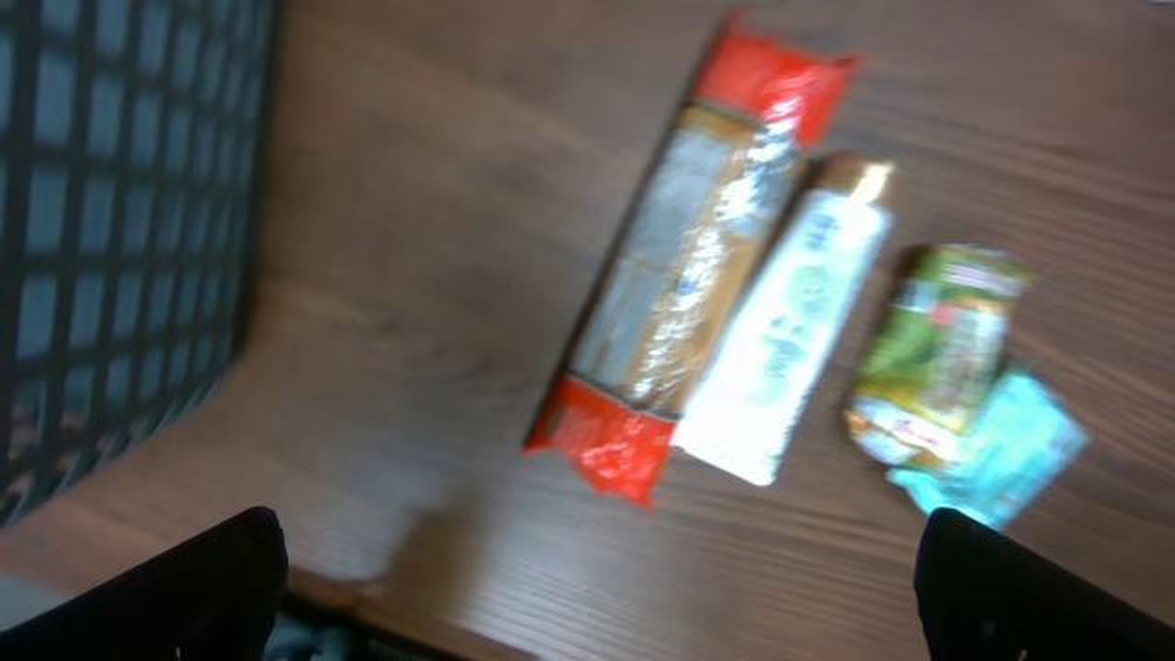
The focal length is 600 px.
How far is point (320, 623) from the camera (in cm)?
40.6
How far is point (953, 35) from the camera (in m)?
0.382
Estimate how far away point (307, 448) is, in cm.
40.1
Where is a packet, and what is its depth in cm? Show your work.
Location: (928, 369)
Opposite edges: (891, 465), (977, 248)
Apparent size = sqrt((977 - 891)^2 + (465 - 248)^2) = 233 px
Physical size: about 14.3 cm
Distance from the camera = focal length * physical size / apparent size = 600 * 14.3 / 233 = 36.8 cm
